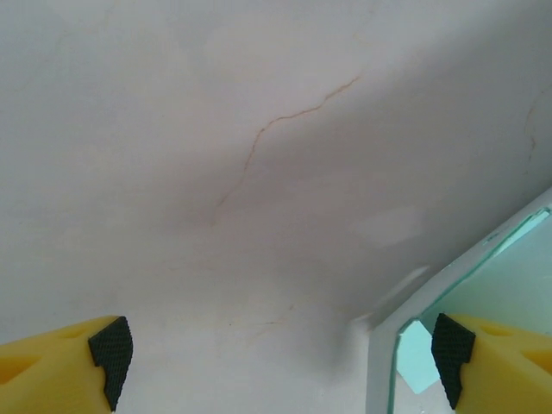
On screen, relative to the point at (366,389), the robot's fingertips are higher.
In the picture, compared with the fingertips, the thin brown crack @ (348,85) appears higher.
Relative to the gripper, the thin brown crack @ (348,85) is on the right.
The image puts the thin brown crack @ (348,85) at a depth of 21 cm.
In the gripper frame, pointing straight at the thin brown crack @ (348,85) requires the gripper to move up.
